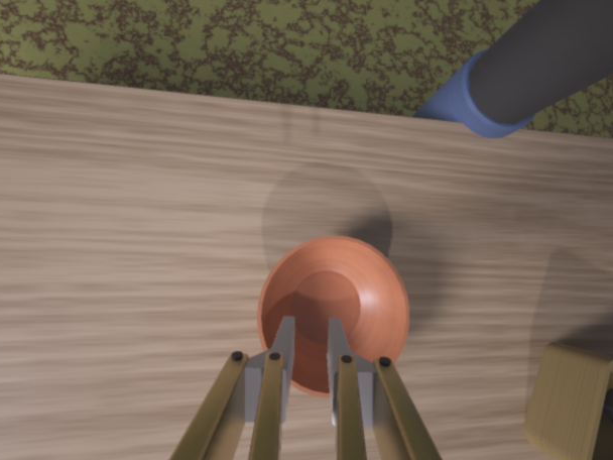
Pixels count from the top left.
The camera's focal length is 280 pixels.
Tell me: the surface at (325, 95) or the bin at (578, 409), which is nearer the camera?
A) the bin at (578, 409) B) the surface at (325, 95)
A
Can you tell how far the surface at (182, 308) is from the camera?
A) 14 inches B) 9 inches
B
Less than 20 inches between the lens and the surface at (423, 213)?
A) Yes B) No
A
